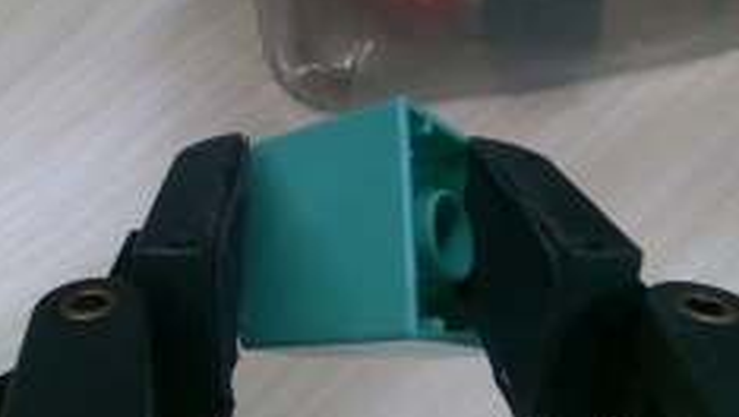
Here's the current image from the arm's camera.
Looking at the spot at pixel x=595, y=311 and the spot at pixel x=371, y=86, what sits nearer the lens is the spot at pixel x=595, y=311.
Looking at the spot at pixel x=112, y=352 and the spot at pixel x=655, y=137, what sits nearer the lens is the spot at pixel x=112, y=352.
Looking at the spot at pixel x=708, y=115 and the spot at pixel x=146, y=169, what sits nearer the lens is the spot at pixel x=146, y=169.
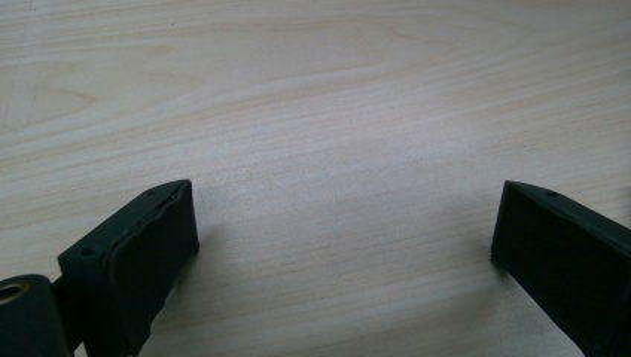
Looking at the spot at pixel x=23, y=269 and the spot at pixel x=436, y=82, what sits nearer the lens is the spot at pixel x=23, y=269.
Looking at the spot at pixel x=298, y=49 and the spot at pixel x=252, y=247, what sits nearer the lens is the spot at pixel x=252, y=247.
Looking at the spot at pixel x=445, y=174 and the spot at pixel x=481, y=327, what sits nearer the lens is the spot at pixel x=481, y=327.
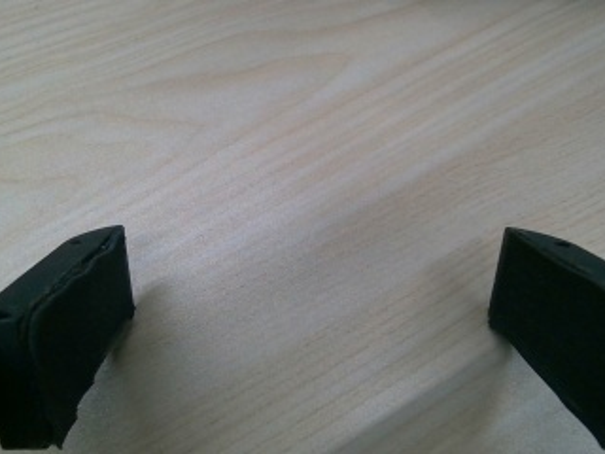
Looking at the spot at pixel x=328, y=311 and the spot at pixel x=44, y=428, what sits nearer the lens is the spot at pixel x=44, y=428.
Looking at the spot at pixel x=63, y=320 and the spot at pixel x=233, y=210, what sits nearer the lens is the spot at pixel x=63, y=320.
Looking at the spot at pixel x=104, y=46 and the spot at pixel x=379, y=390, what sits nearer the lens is the spot at pixel x=379, y=390.
